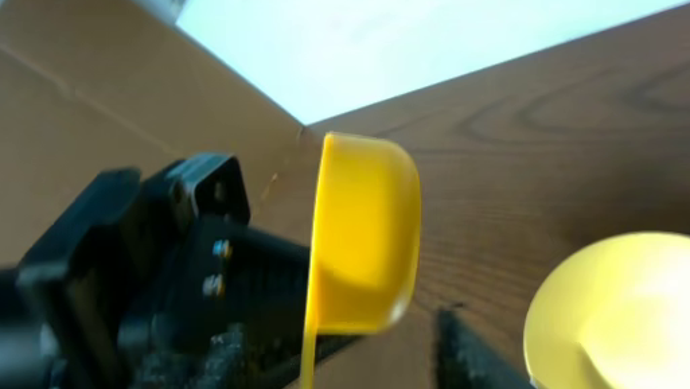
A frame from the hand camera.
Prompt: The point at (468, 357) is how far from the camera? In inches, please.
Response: roughly 3.0 inches

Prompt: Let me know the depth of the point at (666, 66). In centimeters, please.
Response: roughly 39.6 centimeters

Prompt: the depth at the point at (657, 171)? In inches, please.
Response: roughly 13.8 inches

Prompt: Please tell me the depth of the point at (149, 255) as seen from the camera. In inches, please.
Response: roughly 5.4 inches

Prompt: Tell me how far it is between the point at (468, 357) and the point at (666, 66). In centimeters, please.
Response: roughly 43.8 centimeters

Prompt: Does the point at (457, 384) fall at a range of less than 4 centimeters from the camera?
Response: nope

